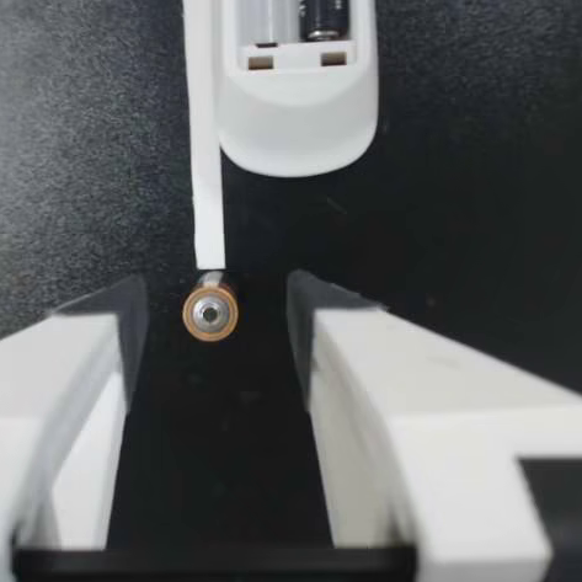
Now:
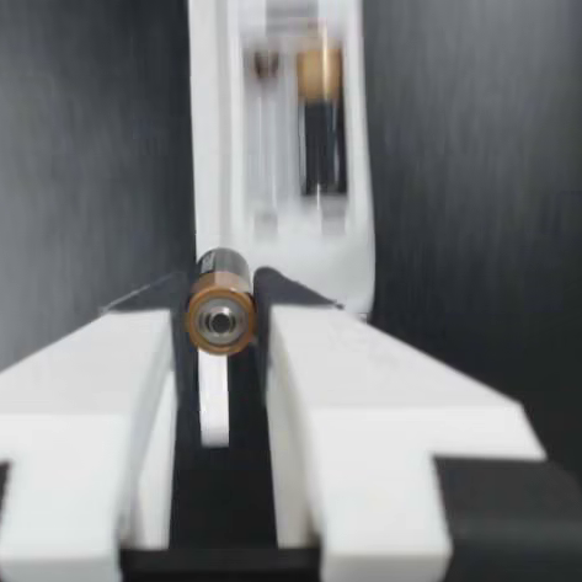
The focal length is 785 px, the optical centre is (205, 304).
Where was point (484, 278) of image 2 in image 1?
[494, 113]
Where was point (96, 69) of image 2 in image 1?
out of view
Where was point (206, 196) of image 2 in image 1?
[197, 32]
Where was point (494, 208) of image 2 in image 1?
[509, 35]
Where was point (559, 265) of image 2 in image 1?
[575, 96]
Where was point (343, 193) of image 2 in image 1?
[346, 33]
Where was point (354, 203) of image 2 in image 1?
[357, 41]
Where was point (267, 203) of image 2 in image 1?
[262, 44]
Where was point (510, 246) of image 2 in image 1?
[523, 77]
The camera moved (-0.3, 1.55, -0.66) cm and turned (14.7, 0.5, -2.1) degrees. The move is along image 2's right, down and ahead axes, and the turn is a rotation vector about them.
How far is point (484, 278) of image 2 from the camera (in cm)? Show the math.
Same point in image 1: (494, 113)
Lens distortion: small
Without the rotation = (494, 113) rotated by (-14.7, -0.5, 2.1) degrees = (482, 328)
Parallax in y = 328 - 278 = 50 px
Pixels from centre = 328 - 304 = 24 px
Depth = (focal length * move down - pixels from centre * move ahead) / parallax = (785 * 1.55 - 24 * (-0.66)) / 50 = (1216.75 - (-15.84)) / 50 = 1232.59 / 50 = 24.7 cm
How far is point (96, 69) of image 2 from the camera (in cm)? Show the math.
Same point in image 1: out of view, so can't triangulate
Estimated depth: about 26.1 cm
